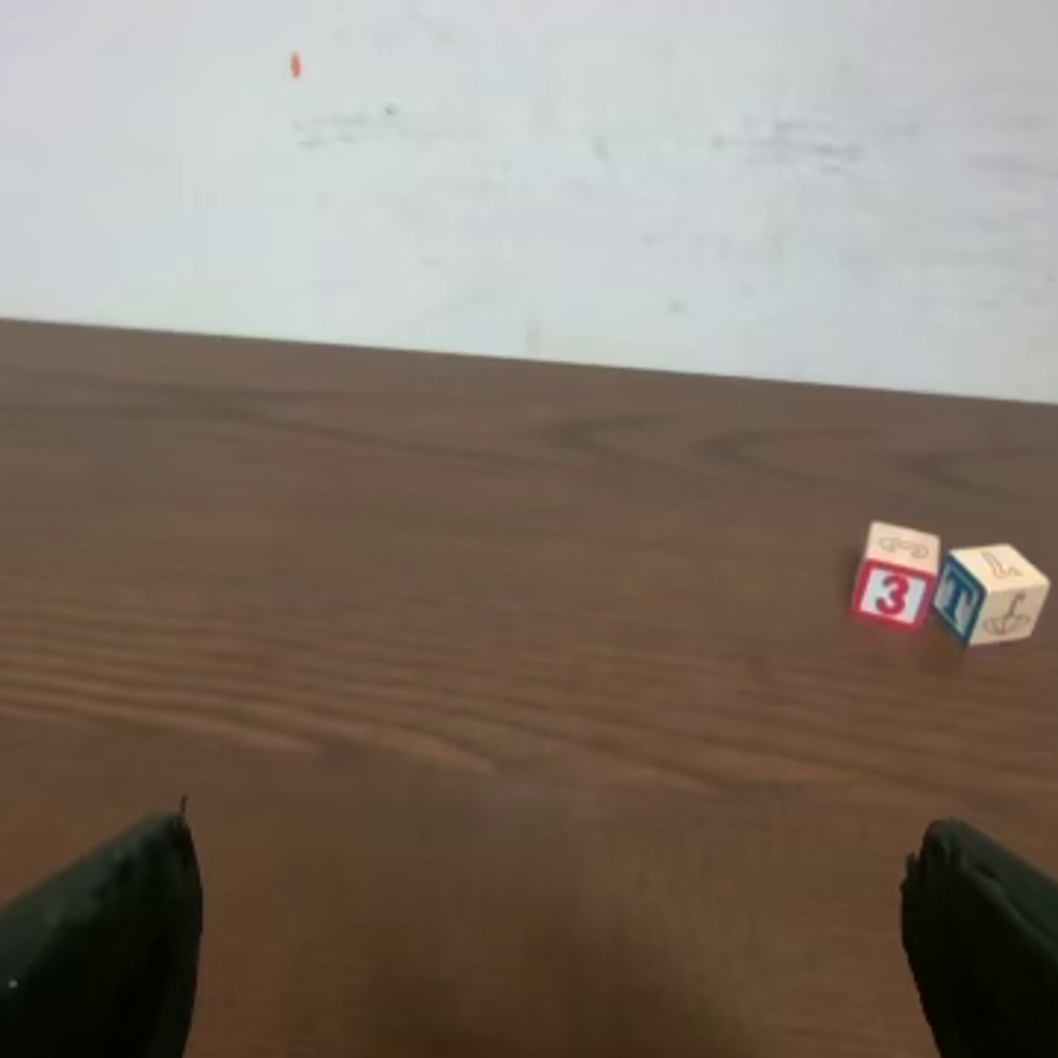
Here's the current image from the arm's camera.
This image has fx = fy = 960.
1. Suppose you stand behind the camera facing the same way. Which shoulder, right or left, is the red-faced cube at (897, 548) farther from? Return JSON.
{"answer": "left"}
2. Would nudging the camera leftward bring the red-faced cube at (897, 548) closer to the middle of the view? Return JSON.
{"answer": "no"}
